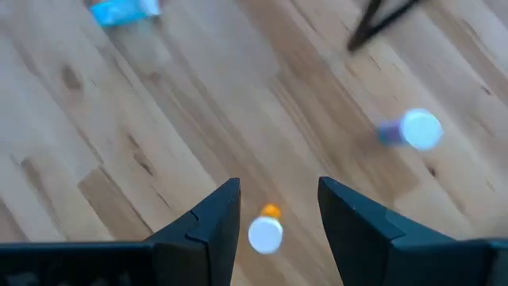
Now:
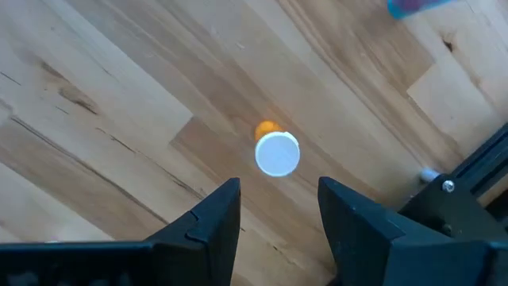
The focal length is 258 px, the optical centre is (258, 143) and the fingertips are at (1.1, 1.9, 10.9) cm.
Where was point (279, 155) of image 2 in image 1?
[265, 237]
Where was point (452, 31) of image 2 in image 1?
[435, 160]
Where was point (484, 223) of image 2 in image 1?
out of view
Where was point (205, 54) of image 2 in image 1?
[234, 146]
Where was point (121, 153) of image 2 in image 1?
[161, 206]
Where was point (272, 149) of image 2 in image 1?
[261, 231]
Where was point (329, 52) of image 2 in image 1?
[326, 158]
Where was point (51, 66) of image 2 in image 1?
[134, 138]
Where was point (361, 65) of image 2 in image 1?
[353, 173]
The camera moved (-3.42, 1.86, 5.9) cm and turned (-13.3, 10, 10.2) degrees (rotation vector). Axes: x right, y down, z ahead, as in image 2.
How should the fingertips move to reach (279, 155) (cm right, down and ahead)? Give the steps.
Match in image 1: (265, 237)
Lens distortion: small
Corrected for the turn = (265, 237) rotated by (13.3, -10, -10.2) degrees = (231, 175)
Shift in x = 231 − 279 = -48 px
Pixels from centre = 231 − 258 = -27 px
Depth = (focal length × move right − pixels from centre × move ahead) / shift = (258 × (-3.42) − (-27) × 5.9) / (-48) = (-882.36 − (-159.3)) / (-48) = -723.06 / (-48) = 15.1 cm
Right of the camera = (x − centre x) × depth / focal length = (279 − 258) × 15.1 / 258 = 1.2 cm
Down from the camera = (y − centre y) × depth / focal length = (155 − 143) × 15.1 / 258 = 0.7 cm
Offset = (right, down, depth) − fingertips = (1.2, 0.7, 15.1) − (1.1, 1.9, 10.9) = (0.1, -1.2, 4.2) cm
Between the fingers? no
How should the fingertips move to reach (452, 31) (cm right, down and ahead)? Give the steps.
Match in image 1: (435, 160)
Lens distortion: small
Corrected for the turn = (435, 160) rotated by (13.3, -10, -10.2) degrees = (374, 75)
Shift in x = 374 − 452 = -78 px
Pixels from centre = 374 − 258 = 116 px
Depth = (focal length × move right − pixels from centre × move ahead) / shift = (258 × (-3.42) − 116 × 5.9) / (-78) = (-882.36 − 684.4) / (-78) = -1566.76 / (-78) = 20.1 cm
Right of the camera ≈ 15.3 cm
Down from the camera ≈ -8.9 cm
Offset = (right, down, depth) − fingertips = (15.3, -8.9, 20.1) − (1.1, 1.9, 10.9) = (14.2, -10.8, 9.2) cm
Between the fingers? no
